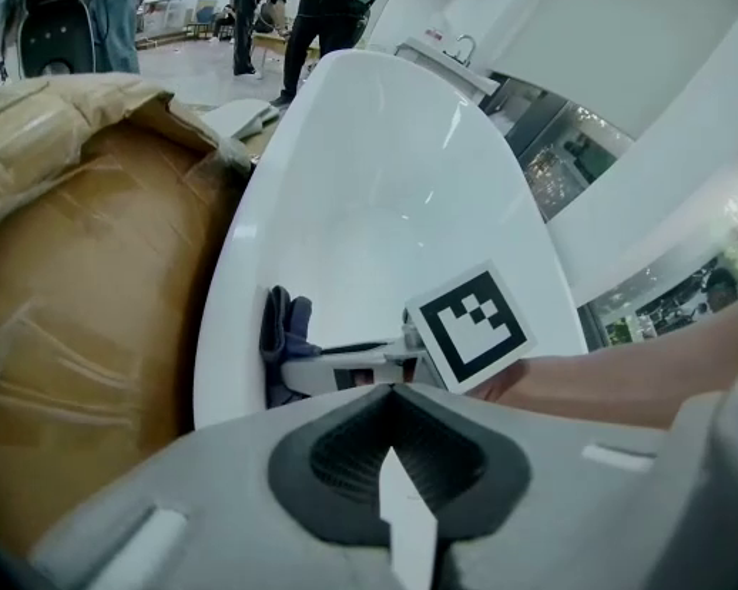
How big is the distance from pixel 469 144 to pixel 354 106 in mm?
445

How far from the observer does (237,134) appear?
28.7 cm

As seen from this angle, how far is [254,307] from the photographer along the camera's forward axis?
0.17 metres

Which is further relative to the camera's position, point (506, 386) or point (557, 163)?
point (557, 163)

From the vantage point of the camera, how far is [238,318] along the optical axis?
15.6 centimetres

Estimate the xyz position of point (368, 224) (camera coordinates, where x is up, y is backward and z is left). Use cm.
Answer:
(28.1, -83.0, 0.6)

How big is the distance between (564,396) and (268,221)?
0.893 ft

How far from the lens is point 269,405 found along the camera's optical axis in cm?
17.9

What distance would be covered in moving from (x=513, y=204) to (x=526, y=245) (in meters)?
0.16

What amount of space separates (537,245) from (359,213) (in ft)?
2.10

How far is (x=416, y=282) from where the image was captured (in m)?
0.79

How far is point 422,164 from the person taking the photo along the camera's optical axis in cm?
74.2

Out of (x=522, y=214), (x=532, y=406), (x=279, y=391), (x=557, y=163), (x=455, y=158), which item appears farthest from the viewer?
(x=557, y=163)

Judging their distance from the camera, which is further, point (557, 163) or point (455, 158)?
point (557, 163)

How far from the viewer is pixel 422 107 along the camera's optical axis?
2.098ft

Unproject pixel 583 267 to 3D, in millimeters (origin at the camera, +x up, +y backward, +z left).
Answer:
(63, -372, -515)

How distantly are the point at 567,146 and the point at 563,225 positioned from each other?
127.9 cm

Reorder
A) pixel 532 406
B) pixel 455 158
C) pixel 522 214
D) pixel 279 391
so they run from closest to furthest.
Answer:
pixel 532 406 → pixel 279 391 → pixel 522 214 → pixel 455 158

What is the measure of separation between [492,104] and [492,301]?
6.547ft

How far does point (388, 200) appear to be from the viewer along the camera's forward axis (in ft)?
2.74

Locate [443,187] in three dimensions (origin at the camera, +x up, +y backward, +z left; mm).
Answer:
(416, -738, -282)

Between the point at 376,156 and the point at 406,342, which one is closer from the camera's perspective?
the point at 406,342

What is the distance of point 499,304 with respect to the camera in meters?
0.12
